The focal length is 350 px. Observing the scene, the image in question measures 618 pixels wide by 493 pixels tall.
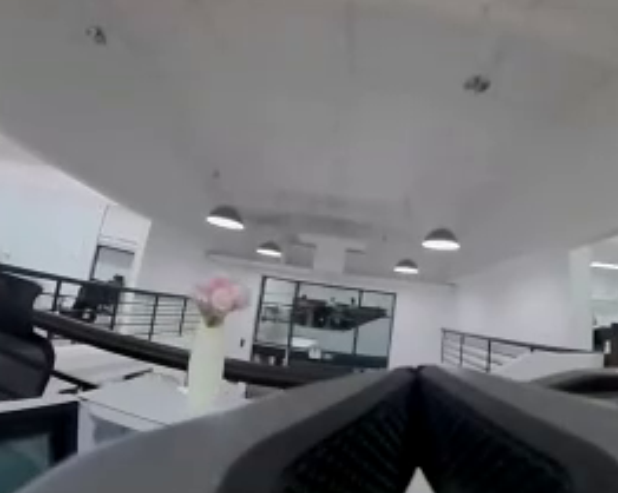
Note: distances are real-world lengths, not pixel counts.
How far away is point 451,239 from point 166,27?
428.6 cm

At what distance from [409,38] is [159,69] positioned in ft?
9.887

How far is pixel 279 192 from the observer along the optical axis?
6.637 meters

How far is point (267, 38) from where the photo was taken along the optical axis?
10.340 feet

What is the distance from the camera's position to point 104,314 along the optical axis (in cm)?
511.9

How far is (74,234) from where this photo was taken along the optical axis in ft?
19.353

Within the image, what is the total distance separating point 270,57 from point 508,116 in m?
2.694

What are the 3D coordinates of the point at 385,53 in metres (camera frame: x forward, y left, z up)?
(2.968, -0.655, 1.815)

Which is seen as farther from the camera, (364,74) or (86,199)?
(86,199)

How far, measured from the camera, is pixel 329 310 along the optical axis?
7.678m

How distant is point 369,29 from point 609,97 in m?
2.497

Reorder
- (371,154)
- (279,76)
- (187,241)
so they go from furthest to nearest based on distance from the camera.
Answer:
(187,241) → (371,154) → (279,76)

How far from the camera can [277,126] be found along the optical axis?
4691 millimetres

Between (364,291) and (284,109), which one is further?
(364,291)

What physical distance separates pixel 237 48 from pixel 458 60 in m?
2.246

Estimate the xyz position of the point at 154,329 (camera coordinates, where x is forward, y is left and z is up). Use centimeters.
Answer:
(640.4, 276.0, -147.8)

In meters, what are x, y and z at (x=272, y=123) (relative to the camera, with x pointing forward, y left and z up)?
(4.650, 0.530, 1.620)

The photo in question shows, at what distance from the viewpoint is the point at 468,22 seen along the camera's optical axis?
229.7 centimetres

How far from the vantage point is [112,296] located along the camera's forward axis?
5386mm

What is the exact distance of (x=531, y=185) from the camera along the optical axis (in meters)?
3.989

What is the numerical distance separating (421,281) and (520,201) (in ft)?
11.274

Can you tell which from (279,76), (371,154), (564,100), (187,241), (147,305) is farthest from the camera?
(187,241)

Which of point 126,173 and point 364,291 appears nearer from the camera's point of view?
point 126,173
